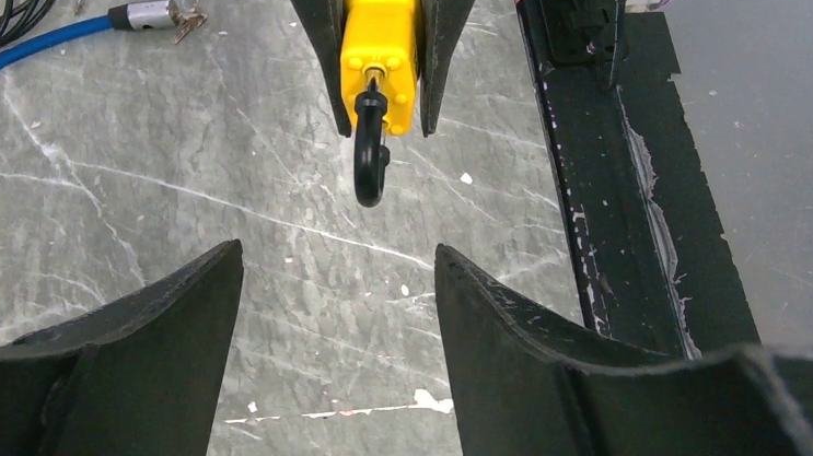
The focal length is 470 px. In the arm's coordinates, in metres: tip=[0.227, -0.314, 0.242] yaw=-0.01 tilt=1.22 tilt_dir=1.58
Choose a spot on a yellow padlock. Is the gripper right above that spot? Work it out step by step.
Yellow padlock: at (383, 7)
Spot straight below the gripper: (367, 316)
Error right in the image: about 0.015 m
Error up in the image: about 0.081 m
Image right, in the arm's axes = (cos(yaw), sin(yaw)) = (cos(-0.01), sin(-0.01)) = (1.000, -0.010)
Image up, in the arm's axes = (-sin(yaw), cos(yaw)) = (0.010, 1.000)
Move = error right * image right + error up * image up = 0.015 * (1.000, -0.010) + 0.081 * (0.010, 1.000) = (0.016, 0.081) m
Target = tip + move = (0.227, -0.314) + (0.016, 0.081) = (0.243, -0.233) m
Distance to move = sqrt(0.016^2 + 0.081^2) = 0.083 m
Lined up (within 0.02 m)? 0.083 >= 0.02, so no
